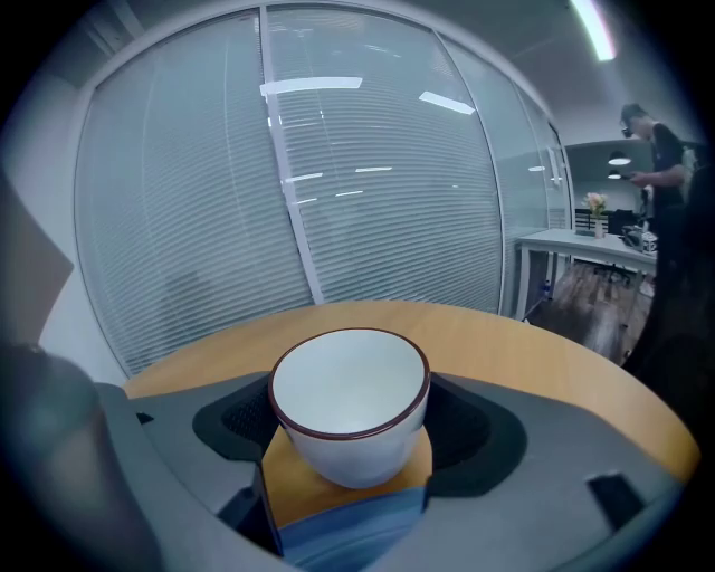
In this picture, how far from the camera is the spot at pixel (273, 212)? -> 461 mm
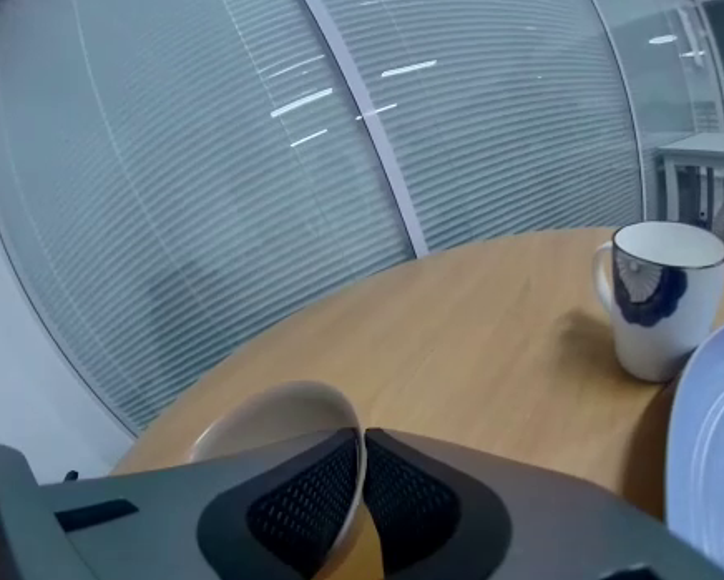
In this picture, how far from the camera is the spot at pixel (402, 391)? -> 218 mm
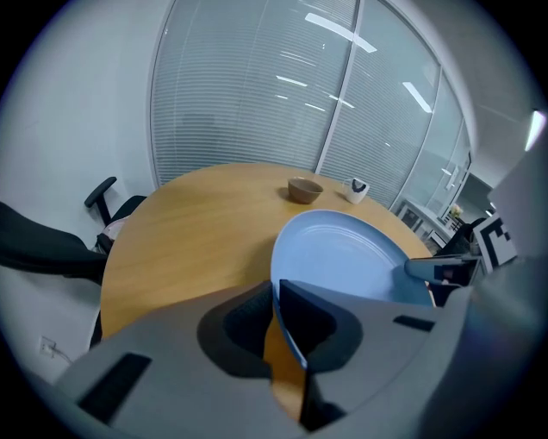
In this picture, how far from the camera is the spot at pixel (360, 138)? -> 705 mm
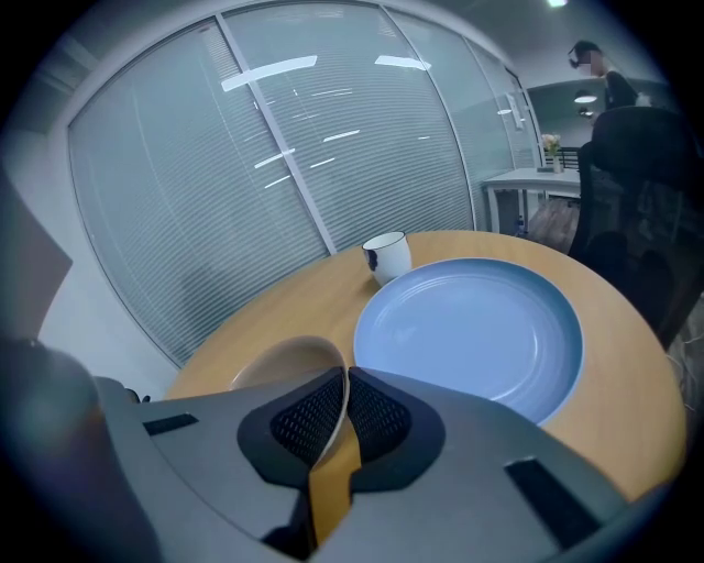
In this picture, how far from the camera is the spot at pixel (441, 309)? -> 204 mm
